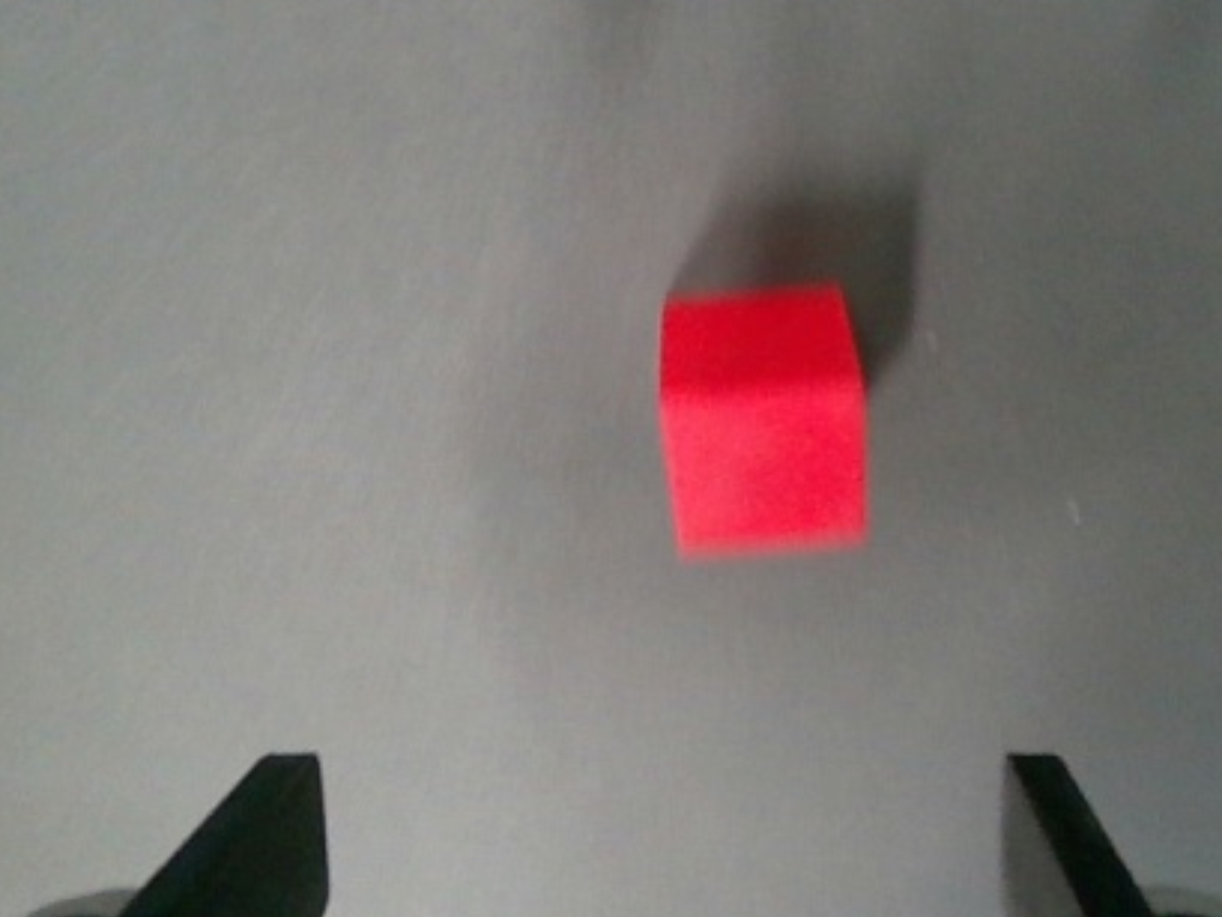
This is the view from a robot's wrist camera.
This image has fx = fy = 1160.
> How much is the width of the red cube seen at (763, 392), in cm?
approx. 3.4 centimetres
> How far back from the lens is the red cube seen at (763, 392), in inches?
approx. 7.6 inches
